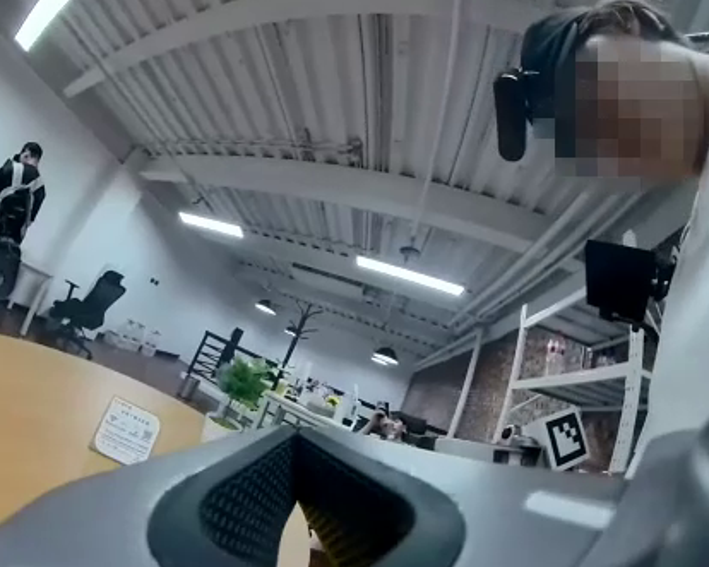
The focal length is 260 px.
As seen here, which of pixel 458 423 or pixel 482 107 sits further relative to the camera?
pixel 458 423

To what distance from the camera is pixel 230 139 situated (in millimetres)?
2593

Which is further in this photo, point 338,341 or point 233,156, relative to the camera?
point 338,341

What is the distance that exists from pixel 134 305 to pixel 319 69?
186.05 inches

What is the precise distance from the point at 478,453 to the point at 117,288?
388.4cm

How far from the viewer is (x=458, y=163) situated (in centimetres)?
217.0

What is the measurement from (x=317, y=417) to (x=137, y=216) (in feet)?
13.964

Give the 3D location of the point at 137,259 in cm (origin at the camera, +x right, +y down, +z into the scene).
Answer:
(-376.4, -49.4, 353.7)

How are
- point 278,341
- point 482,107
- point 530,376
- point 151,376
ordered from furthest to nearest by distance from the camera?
point 278,341
point 151,376
point 530,376
point 482,107

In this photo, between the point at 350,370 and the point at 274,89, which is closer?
the point at 274,89

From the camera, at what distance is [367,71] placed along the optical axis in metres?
1.626

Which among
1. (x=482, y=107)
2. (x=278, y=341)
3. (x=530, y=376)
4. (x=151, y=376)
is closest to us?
(x=482, y=107)

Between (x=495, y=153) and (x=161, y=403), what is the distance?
8.748 feet

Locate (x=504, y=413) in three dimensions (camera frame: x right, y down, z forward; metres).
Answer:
(1.034, 0.835, 1.562)

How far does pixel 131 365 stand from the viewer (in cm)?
276.7

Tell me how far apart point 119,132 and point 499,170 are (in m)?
4.806

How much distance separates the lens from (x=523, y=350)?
1.722 meters

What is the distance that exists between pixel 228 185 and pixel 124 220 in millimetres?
2062

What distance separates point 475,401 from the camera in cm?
335.0

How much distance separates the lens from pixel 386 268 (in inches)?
117.52

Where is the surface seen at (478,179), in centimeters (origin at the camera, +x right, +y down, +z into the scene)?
(113.6, -93.2, 224.8)

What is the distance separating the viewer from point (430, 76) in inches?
62.34

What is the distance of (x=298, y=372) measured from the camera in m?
2.367
